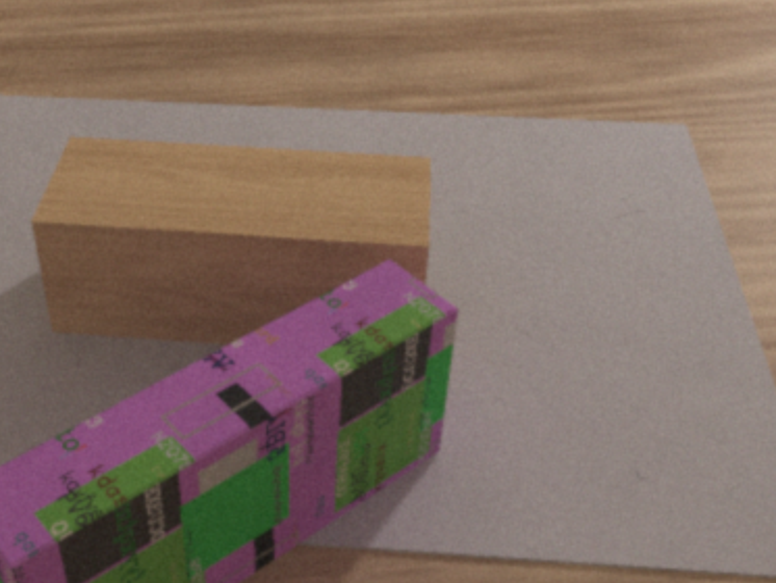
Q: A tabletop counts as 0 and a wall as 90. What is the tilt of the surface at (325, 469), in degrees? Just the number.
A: 90
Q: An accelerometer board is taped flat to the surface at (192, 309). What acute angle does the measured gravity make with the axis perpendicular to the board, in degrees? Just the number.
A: 90
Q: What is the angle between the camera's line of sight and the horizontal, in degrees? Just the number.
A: 40
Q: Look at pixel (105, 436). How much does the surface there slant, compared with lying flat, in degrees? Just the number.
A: 0
